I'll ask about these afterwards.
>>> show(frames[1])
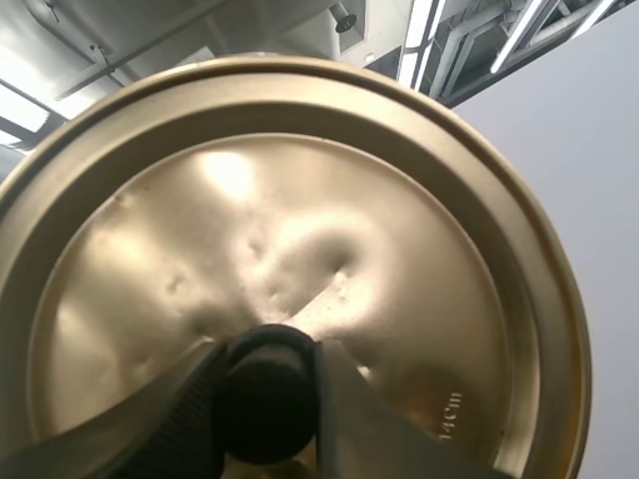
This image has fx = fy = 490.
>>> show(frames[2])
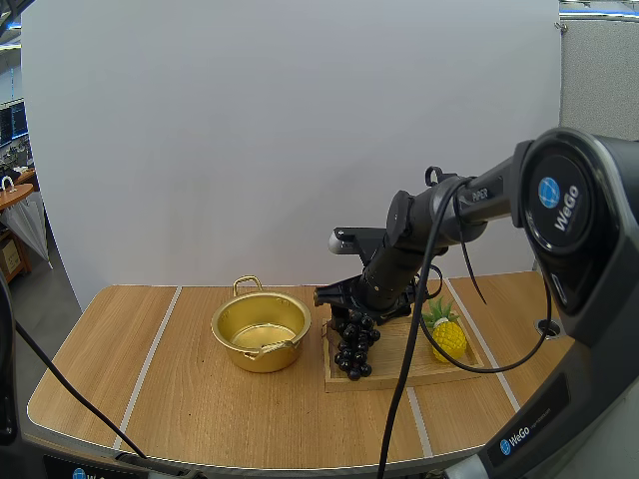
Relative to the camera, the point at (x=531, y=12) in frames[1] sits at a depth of three hundred sixteen centimetres.
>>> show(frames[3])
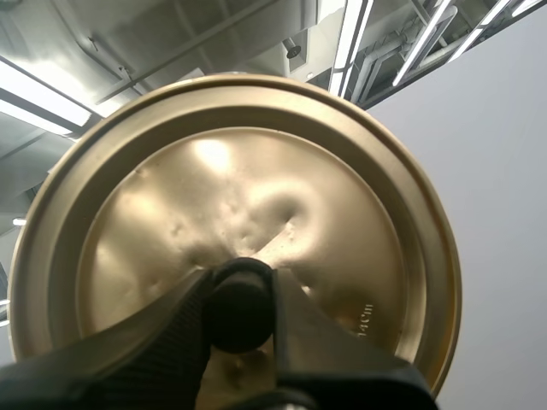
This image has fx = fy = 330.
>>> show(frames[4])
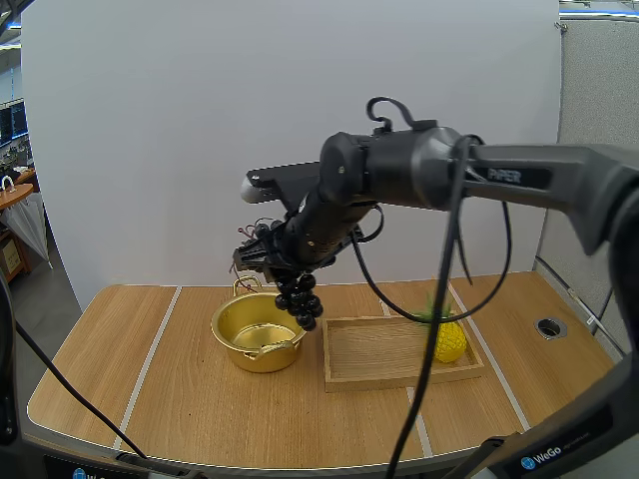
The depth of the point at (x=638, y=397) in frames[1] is forty-nine centimetres.
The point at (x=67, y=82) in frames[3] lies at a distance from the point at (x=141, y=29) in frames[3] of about fifty-eight centimetres.
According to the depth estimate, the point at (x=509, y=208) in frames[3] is fifty centimetres from the camera.
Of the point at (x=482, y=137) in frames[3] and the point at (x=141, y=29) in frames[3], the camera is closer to the point at (x=482, y=137) in frames[3].
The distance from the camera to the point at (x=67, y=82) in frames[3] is two hundred two centimetres.
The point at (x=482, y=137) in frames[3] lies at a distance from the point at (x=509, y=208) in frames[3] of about twelve centimetres.
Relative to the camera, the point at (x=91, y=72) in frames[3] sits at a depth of two hundred two centimetres.
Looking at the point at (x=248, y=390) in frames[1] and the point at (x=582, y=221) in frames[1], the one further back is the point at (x=582, y=221) in frames[1].
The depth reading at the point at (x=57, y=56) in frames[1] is two hundred eighteen centimetres.
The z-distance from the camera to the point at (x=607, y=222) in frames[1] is fifty-two centimetres.
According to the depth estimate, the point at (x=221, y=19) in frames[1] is two hundred thirty centimetres from the camera.
